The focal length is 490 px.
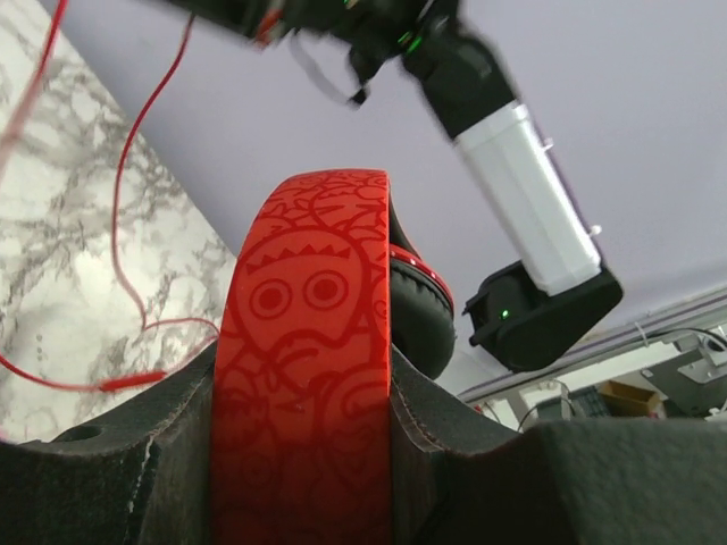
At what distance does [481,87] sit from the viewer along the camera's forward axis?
348 mm

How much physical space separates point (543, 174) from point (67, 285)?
447 millimetres

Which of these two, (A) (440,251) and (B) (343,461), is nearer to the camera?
(B) (343,461)

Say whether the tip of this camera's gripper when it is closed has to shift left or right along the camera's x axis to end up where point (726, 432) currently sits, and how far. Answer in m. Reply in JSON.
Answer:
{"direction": "right", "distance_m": 0.044}

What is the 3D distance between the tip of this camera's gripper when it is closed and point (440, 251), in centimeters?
68.8

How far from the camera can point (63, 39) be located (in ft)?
2.051

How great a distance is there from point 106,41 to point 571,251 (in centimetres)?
66.1

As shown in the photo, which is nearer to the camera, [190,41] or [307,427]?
[307,427]

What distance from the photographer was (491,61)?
0.343 meters

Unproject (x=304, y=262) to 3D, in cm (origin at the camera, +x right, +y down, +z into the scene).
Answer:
(-1.3, -0.2, 11.0)

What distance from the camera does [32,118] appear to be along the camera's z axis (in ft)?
1.688

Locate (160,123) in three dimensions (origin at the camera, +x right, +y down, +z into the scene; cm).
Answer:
(-30.5, -22.4, 71.7)

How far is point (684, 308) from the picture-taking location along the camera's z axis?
82.6 centimetres

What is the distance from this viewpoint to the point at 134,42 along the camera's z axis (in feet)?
2.182

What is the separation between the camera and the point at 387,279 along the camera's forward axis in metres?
0.107

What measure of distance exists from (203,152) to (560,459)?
0.776 meters

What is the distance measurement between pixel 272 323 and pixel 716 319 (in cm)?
92.7

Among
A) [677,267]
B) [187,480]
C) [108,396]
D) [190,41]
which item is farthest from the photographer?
[677,267]

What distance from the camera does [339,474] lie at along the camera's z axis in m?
0.093

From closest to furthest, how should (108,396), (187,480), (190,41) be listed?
(187,480)
(108,396)
(190,41)

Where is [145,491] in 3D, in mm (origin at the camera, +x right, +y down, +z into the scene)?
(-28, 28, 60)

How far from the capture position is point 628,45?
2.091 ft

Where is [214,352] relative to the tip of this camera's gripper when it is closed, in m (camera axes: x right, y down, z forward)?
(-0.019, -0.001, -0.029)

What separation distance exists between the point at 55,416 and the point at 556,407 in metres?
0.815

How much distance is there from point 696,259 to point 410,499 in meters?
0.885

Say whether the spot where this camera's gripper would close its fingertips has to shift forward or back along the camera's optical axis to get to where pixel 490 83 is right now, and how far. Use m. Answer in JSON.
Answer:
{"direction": "forward", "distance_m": 0.199}

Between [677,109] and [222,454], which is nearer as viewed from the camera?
[222,454]
